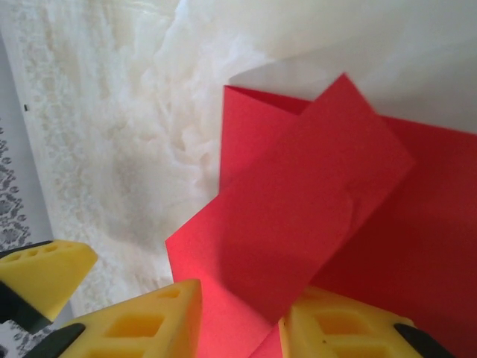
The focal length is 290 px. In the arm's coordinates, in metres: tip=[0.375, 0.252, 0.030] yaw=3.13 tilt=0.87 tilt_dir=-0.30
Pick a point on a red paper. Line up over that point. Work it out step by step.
Red paper: pixel (261, 240)
Spot straight below the gripper: (240, 293)
Error right in the picture ≈ 0.011 m
Error up in the picture ≈ 0.022 m
Picture right, in the arm's axes = (cos(yaw), sin(yaw)) = (cos(3.13), sin(3.13)) = (-1.000, 0.012)
Picture up, in the arm's axes = (-sin(yaw), cos(yaw)) = (-0.012, -1.000)
Move = error right · picture right + error up · picture up = 0.011 · (-1.000, 0.012) + 0.022 · (-0.012, -1.000) = (-0.011, -0.022) m
Goal = tip + move = (0.375, 0.252) + (-0.011, -0.022) = (0.364, 0.230) m
Distance to move = √((-0.011)² + (-0.022)²) = 0.025 m
Lined up already (within 0.02 m)? 0.025 ≥ 0.02, so no
